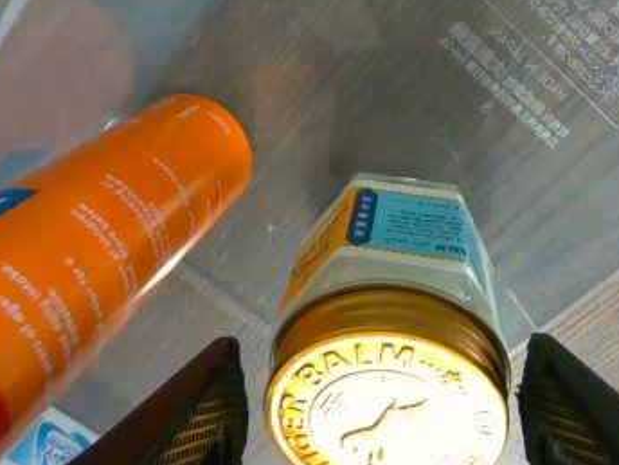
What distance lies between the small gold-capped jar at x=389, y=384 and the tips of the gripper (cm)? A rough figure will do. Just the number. 1
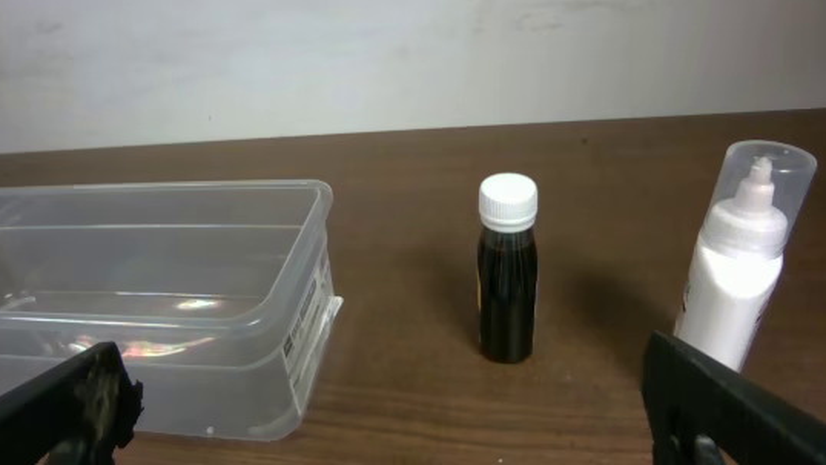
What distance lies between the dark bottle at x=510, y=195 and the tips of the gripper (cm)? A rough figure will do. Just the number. 18
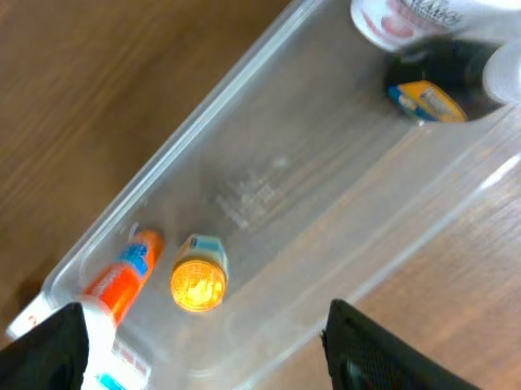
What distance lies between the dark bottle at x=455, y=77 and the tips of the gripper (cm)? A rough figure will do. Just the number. 19
